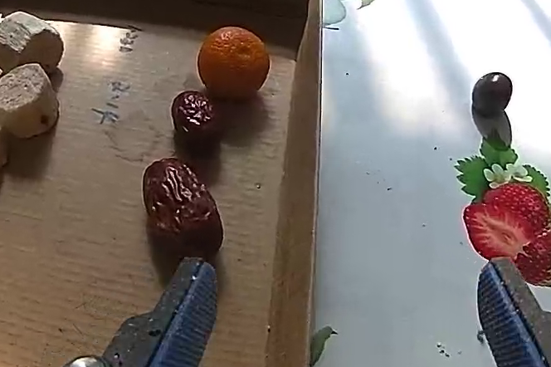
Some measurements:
(1) Who is nearer to the camera, the small date at pixel <177, 200> or the small orange at pixel <232, 57>?
Solution: the small date
(2) How wide is the small orange at pixel <232, 57> where the fingers would close on it? Roughly is fine.
Solution: 3 centimeters
